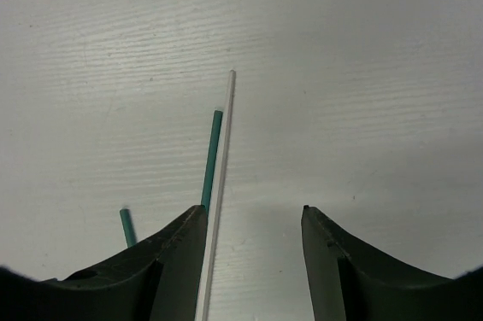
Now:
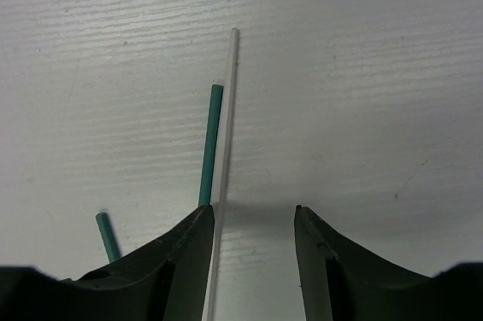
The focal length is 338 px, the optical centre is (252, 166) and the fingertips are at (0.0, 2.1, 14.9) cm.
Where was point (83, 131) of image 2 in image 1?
[114, 144]
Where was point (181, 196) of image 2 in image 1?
[188, 196]
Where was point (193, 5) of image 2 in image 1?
[202, 53]
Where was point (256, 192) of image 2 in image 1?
[246, 193]
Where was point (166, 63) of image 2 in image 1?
[180, 94]
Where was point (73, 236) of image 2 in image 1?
[100, 227]
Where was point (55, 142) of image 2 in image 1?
[92, 151]
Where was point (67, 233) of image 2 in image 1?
[95, 225]
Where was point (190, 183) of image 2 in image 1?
[195, 185]
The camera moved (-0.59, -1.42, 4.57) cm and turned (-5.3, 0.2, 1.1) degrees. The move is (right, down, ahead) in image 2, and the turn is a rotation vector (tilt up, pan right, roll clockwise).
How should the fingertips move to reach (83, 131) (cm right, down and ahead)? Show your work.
Same point in image 1: (114, 144)
Lens distortion: small
Without the rotation = (114, 144) rotated by (5.3, -0.2, -1.1) degrees = (111, 115)
Shift in x = 111 - 83 = 28 px
Pixels from centre = 111 - 252 = -141 px
Depth = (focal length · move right - pixels from centre · move ahead) / shift = (338 · (-0.59) - (-141) · 4.57) / 28 = (-199.42 - (-644.37)) / 28 = 444.95 / 28 = 15.9 cm
Right of the camera = (x - centre x) · depth / focal length = (83 - 252) · 15.9 / 338 = -7.9 cm
Down from the camera = (y - centre y) · depth / focal length = (131 - 166) · 15.9 / 338 = -1.6 cm
Offset = (right, down, depth) - fingertips = (-7.9, -1.6, 15.9) - (0.0, 2.1, 14.9) = (-7.9, -3.7, 1.0) cm
Would the fingertips close on that exact spot? no
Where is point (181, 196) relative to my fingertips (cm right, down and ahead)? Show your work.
Same point in image 1: (188, 196)
Lens distortion: small
Without the rotation = (188, 196) rotated by (5.3, -0.2, -1.1) degrees = (187, 166)
Shift in y = 166 - 196 = -30 px
Pixels from centre = 166 - 166 = 0 px
Depth = (focal length · move down - pixels from centre · move ahead) / shift = (338 · (-1.42) - 0 · 4.57) / (-30) = (-479.96 - 0) / (-30) = -479.96 / (-30) = 16.0 cm
Right of the camera = (x - centre x) · depth / focal length = (181 - 252) · 16.0 / 338 = -3.4 cm
Down from the camera = (y - centre y) · depth / focal length = (196 - 166) · 16.0 / 338 = 1.4 cm
Offset = (right, down, depth) - fingertips = (-3.4, 1.4, 16.0) - (0.0, 2.1, 14.9) = (-3.4, -0.7, 1.1) cm
Would the fingertips close on that exact spot? maybe
